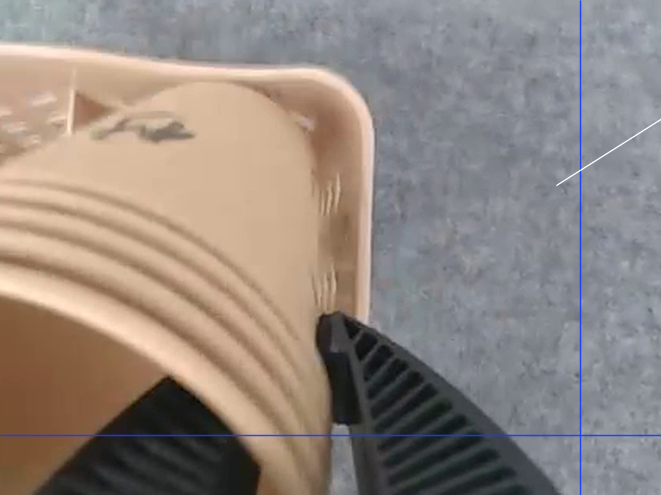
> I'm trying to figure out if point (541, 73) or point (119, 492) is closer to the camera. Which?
Point (119, 492) is closer.
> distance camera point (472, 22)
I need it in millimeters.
I'd say 340 mm.
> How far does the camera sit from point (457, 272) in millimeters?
324 mm.
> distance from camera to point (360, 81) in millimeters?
It's roughly 330 mm from the lens.
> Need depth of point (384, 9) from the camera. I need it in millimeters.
Close to 336 mm.
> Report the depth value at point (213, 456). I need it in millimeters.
Looks like 94 mm.
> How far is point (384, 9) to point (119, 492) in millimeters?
About 291 mm.
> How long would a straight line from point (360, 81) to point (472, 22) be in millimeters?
I get 65 mm.
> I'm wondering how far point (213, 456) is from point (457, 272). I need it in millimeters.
The distance is about 242 mm.
